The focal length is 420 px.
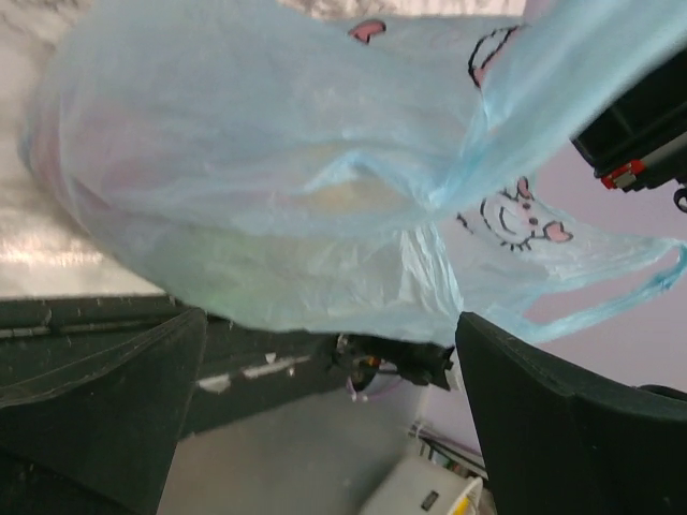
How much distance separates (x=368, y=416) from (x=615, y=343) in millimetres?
447

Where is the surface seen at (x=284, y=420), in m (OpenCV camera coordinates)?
(-0.080, 0.204, 0.543)

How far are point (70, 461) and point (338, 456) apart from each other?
2.198ft

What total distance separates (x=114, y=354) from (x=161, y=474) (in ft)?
0.125

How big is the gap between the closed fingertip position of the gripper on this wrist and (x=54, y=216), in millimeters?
240

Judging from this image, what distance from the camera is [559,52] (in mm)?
147

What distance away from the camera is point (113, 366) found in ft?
0.295

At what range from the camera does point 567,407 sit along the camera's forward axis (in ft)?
0.229

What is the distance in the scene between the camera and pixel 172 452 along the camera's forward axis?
11.9 cm

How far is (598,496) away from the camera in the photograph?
6.6 cm

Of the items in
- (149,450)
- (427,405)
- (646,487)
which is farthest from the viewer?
(427,405)

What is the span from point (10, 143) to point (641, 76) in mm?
355

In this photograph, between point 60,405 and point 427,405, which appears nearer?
point 60,405

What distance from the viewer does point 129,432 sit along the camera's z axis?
9.4cm

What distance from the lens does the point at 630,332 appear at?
70.8cm

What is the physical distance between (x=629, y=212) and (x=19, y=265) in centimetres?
83.9

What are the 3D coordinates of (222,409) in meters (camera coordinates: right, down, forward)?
(-0.133, 0.158, 0.450)

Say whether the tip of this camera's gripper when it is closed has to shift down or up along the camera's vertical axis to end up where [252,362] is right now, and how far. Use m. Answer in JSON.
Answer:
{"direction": "down", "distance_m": 0.093}

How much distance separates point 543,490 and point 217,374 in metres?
0.401

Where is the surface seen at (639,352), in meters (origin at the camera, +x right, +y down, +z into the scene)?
(0.494, 0.152, 0.701)

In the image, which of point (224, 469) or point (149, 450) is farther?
point (224, 469)

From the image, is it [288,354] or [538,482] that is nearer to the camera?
[538,482]

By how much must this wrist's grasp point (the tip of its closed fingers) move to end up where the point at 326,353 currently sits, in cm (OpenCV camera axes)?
(-2.1, 10.6, 43.0)

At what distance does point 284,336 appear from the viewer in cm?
50.4

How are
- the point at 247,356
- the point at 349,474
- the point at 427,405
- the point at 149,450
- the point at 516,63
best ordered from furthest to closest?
the point at 427,405, the point at 349,474, the point at 247,356, the point at 516,63, the point at 149,450

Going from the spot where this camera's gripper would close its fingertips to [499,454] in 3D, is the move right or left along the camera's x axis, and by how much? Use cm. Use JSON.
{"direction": "right", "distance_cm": 4.3}

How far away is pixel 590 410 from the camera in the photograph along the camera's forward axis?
2.49 inches
